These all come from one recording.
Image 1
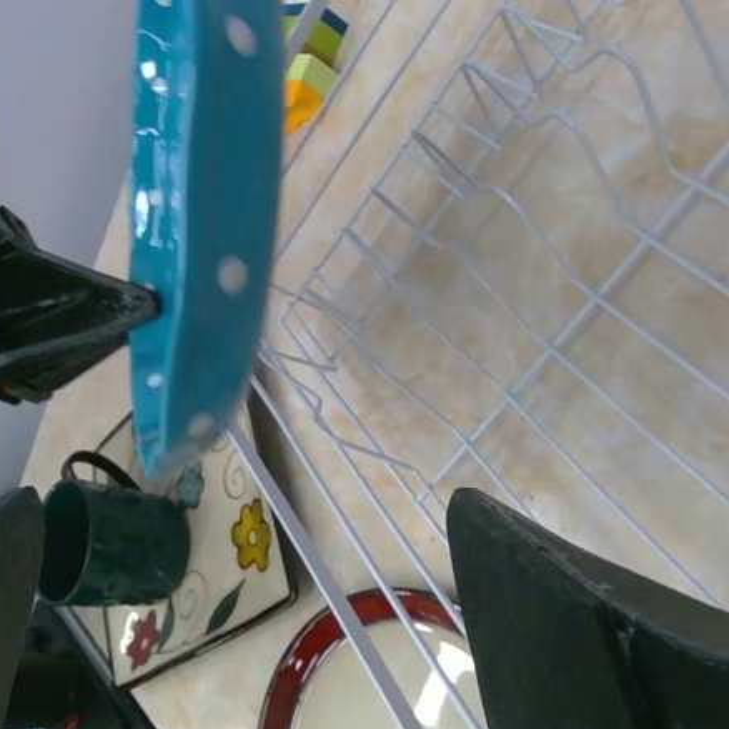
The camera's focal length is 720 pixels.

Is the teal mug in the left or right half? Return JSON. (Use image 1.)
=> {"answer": "left"}
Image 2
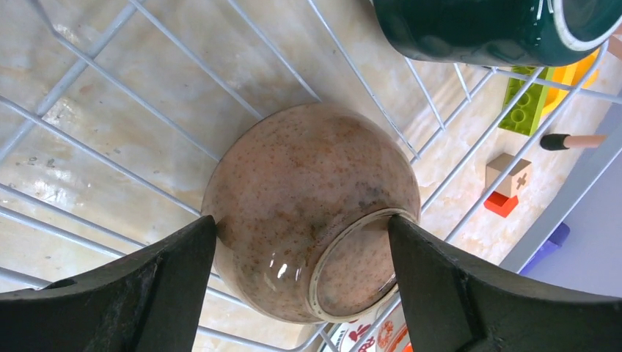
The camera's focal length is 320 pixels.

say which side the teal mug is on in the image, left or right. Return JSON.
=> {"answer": "right"}
